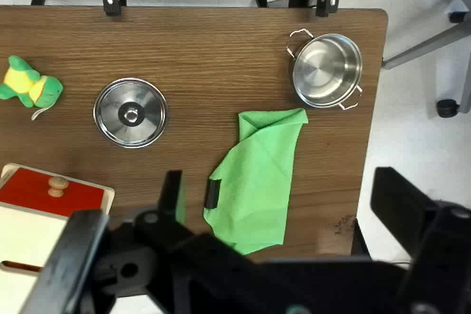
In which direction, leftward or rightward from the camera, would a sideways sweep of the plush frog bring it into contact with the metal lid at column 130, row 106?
Rightward
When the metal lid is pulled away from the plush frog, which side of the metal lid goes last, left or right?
Left
